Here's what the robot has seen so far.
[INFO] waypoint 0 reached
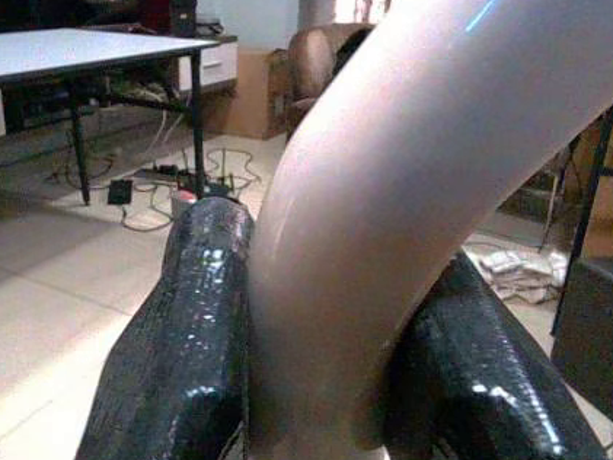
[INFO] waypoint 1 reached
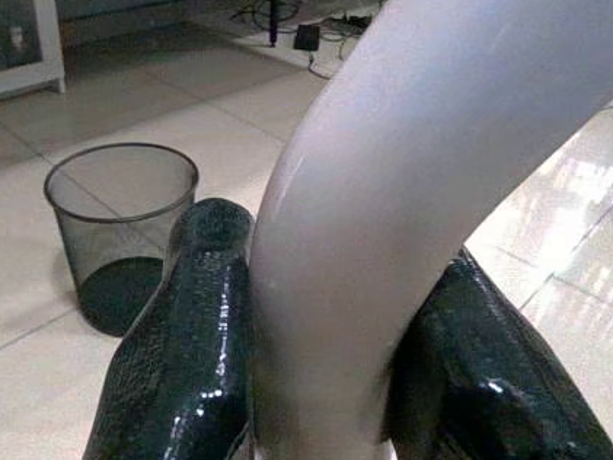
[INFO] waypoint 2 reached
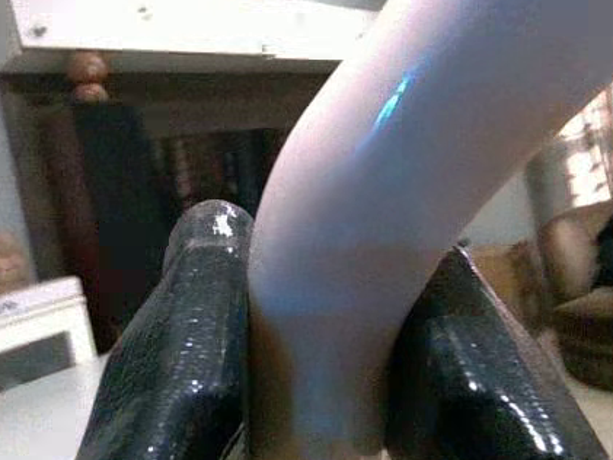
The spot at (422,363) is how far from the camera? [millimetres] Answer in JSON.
{"estimate_mm": 67}
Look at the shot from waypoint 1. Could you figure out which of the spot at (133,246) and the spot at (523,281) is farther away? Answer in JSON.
{"estimate": "spot at (523,281)"}
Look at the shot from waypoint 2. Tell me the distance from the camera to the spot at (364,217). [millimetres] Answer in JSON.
{"estimate_mm": 62}
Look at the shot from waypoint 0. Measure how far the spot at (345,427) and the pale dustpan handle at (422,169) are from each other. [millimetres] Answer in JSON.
{"estimate_mm": 35}
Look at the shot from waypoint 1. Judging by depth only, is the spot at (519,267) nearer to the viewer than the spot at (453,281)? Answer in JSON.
{"estimate": false}
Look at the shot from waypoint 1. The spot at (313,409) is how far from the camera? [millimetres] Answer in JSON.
{"estimate_mm": 74}
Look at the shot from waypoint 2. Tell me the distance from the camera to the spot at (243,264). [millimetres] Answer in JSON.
{"estimate_mm": 73}
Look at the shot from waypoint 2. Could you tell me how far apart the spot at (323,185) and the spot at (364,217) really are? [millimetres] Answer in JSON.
{"estimate_mm": 5}
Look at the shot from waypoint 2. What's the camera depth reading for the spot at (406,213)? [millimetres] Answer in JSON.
{"estimate_mm": 62}
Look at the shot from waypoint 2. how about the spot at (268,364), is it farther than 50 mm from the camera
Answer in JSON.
{"estimate": true}
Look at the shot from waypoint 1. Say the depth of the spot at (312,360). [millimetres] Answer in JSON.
{"estimate_mm": 70}
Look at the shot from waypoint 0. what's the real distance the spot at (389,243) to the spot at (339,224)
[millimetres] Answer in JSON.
{"estimate_mm": 5}
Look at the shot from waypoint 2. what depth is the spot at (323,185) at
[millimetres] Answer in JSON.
{"estimate_mm": 62}
